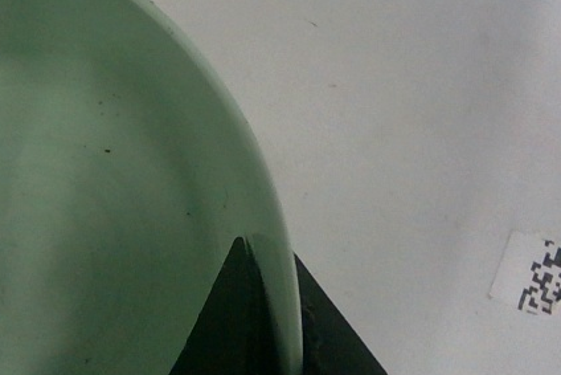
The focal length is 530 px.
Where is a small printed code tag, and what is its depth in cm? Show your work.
Position in the image: (533, 282)
Endpoints: (523, 310), (547, 239)
Span in pixels = sqrt((547 - 523)**2 + (310 - 239)**2) = 75 px
Actual span ~ 1.8 cm
Distance = focal length * actual span / span in pixels = 530 * 1.8 / 75 = 12.7 cm
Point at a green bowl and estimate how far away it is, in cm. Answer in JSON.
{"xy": [24, 176], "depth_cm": 12.0}
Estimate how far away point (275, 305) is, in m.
0.081
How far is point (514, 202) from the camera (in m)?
0.129
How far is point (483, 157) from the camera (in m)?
0.130
